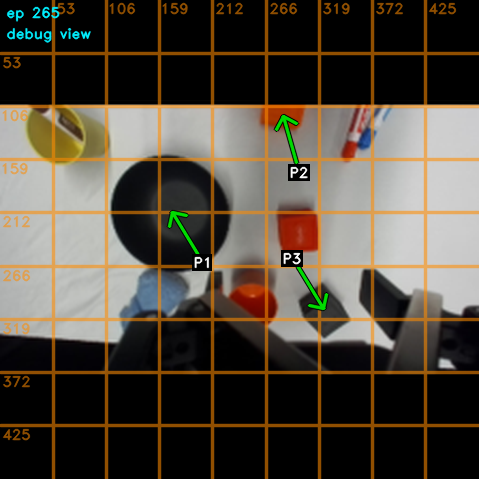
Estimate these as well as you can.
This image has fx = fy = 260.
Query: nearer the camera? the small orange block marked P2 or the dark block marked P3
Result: The small orange block.
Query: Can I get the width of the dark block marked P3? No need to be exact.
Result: That'd be about 6 cm.
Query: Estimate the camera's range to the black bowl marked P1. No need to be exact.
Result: I'd say 44 cm.
